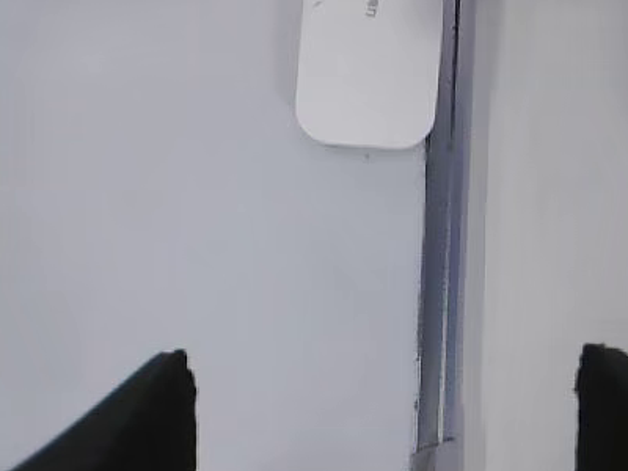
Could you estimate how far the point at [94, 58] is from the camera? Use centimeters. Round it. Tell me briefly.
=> The point at [94, 58] is at a depth of 39 cm.
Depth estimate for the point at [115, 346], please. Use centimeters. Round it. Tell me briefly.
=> The scene depth at the point at [115, 346] is 37 cm.
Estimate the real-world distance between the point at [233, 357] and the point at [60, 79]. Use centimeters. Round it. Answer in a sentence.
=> distance from the point at [233, 357] to the point at [60, 79] is roughly 16 cm
